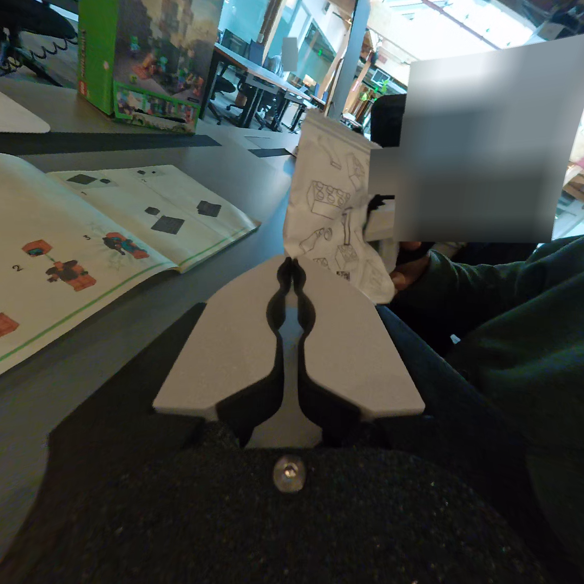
Tell which is farther away: the white paper parts bag @ [326, 204] or the bench @ [242, 175].
A. the bench
B. the white paper parts bag
-> A
How much more depth does the instruction booklet @ [78, 233] have than the point at [394, 347]?
A. 22 centimetres
B. 33 centimetres
C. 15 centimetres
-> C
Need depth of the point at [279, 378] from the camera.
A. 7 centimetres
B. 5 centimetres
-> A
Work out whether the point at [370, 458] or the point at [548, 455] is the more distant one.
A. the point at [370, 458]
B. the point at [548, 455]
-> B
Work out how much farther the point at [234, 65] lies from the camera than the point at [159, 421] does.
A. 421 centimetres
B. 262 centimetres
-> B
distance camera the point at [250, 441]
A. 15 centimetres
B. 21 centimetres
C. 7 centimetres
D. 10 centimetres
-> B
Please estimate how far the instruction booklet @ [78, 233] lies from the white paper parts bag @ [326, 204].
A. 12 centimetres
B. 38 centimetres
C. 21 centimetres
D. 7 centimetres
-> C
